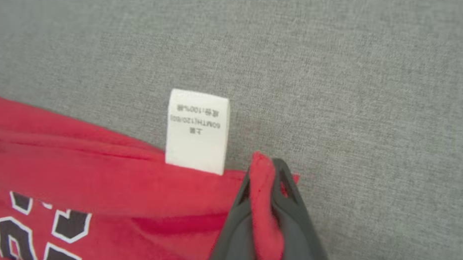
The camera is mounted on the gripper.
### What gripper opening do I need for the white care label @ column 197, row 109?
2.6 cm.

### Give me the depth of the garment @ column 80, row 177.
14.6 cm.

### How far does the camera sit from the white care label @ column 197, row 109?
9.8 cm.

